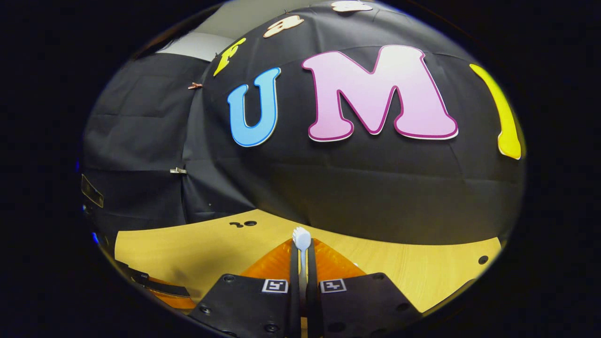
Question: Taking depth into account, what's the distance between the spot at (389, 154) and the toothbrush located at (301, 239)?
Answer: 260 millimetres

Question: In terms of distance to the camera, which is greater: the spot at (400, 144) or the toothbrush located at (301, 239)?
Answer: the spot at (400, 144)

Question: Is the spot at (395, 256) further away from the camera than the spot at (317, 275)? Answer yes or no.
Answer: yes

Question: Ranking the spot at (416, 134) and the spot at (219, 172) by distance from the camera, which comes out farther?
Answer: the spot at (219, 172)

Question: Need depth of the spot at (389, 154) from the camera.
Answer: 275 millimetres

